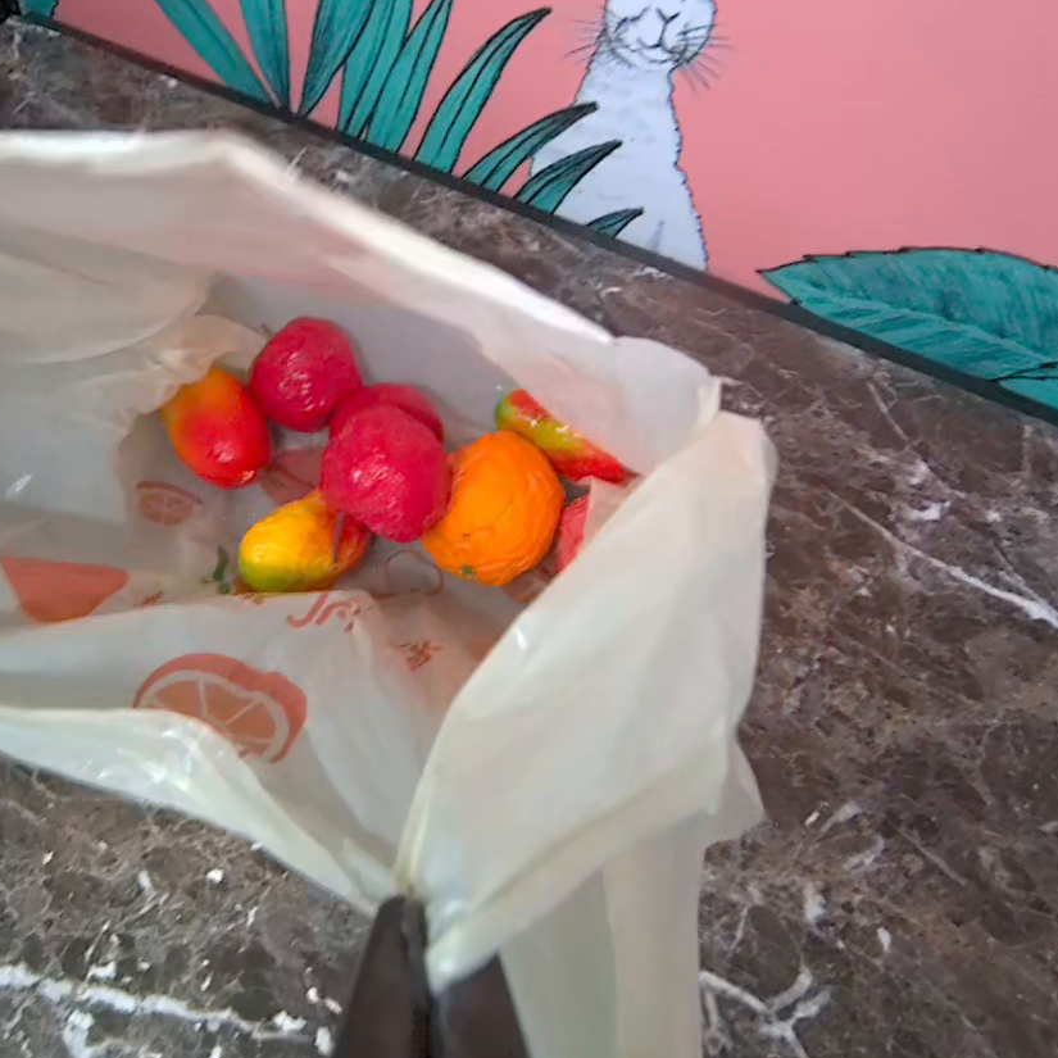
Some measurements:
How wide does the hand have to open to take the orange fruit at (494, 534)? Tell me briefly.
Looks like 5.2 centimeters.
What's the camera depth reading for the orange fruit at (494, 534)? Tell me briefly.
39.3 centimeters.
